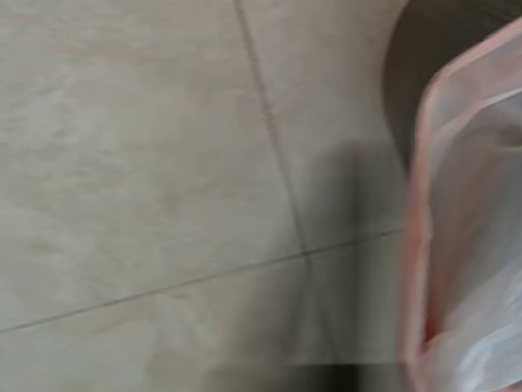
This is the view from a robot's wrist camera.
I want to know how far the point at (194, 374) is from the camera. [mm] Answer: 524 mm
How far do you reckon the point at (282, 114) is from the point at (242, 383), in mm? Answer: 216 mm
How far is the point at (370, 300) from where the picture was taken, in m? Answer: 0.50 m
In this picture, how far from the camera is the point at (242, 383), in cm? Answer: 53 cm
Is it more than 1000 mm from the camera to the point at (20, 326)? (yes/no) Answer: No
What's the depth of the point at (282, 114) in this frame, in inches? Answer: 17 in
